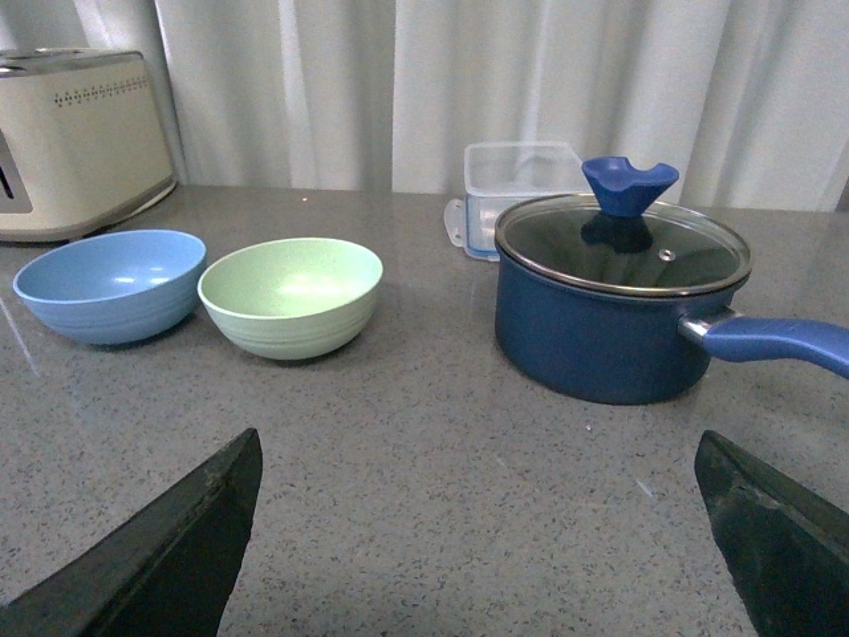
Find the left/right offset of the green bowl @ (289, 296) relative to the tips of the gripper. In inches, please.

5 inches left

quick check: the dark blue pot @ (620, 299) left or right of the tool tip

right

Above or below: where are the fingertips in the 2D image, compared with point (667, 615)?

above

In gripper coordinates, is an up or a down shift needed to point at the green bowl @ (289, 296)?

down

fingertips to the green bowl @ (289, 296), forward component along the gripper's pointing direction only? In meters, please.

0.32 meters

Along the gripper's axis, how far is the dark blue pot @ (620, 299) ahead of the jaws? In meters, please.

0.19 meters

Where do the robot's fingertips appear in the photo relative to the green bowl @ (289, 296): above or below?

below

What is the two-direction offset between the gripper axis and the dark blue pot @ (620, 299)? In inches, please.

4 inches right and 3 inches down

